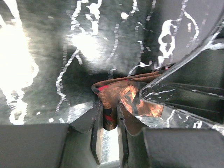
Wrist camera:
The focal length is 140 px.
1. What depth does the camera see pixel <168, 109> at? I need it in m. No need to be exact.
Around 0.21 metres.
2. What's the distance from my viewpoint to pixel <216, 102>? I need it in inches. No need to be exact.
Around 4 inches.
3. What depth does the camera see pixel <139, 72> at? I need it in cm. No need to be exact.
Around 17 centimetres.
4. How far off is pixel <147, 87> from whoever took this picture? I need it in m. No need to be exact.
Around 0.14 metres.
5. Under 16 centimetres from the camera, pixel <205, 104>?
Yes.
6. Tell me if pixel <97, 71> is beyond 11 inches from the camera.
No.
